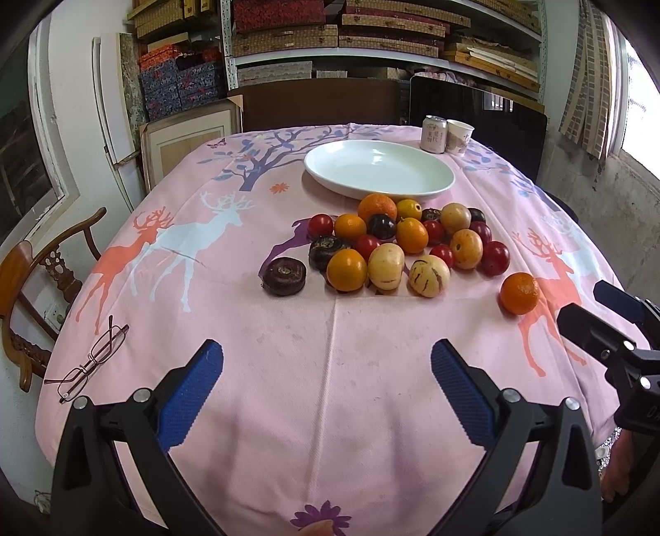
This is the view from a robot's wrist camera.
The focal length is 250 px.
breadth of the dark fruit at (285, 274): 1.6 in.
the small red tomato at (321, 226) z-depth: 11.2 in.
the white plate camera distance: 16.9 in.
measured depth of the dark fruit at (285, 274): 9.2 in.
